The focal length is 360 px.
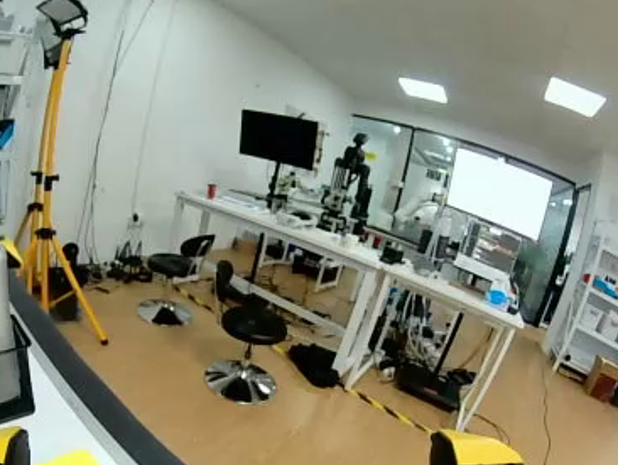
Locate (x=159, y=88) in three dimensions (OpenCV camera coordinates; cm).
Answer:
(-120.7, -128.2, 270.5)

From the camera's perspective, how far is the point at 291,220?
2.173 m

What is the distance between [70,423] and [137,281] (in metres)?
2.508

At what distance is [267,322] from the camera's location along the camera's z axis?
5.357 ft

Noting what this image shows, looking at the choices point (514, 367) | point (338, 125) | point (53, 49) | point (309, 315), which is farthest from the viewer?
point (338, 125)

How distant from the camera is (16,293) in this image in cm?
50.3

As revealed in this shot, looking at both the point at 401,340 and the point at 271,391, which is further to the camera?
the point at 401,340

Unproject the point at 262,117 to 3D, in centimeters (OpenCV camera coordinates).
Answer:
(-31.1, -85.2, 252.6)

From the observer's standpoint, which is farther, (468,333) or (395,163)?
(395,163)

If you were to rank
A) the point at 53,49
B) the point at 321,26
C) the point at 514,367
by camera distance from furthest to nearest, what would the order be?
the point at 321,26
the point at 514,367
the point at 53,49

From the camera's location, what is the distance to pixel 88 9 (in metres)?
1.919

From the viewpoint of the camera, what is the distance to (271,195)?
3128 mm

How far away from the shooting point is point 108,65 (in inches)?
87.76

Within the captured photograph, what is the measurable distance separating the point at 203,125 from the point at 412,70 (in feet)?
8.487

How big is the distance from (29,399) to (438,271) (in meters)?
1.956

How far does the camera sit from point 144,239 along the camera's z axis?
2940 mm

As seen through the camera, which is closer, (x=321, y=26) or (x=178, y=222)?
(x=178, y=222)

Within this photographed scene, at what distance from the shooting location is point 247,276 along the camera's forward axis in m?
3.248

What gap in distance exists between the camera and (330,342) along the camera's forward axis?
7.967 ft

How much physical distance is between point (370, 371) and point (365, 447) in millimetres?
760

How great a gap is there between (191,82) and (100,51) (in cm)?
97.5

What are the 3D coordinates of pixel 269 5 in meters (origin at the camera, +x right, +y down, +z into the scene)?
(-0.255, -2.271, 3.034)

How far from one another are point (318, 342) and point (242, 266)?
1.458m
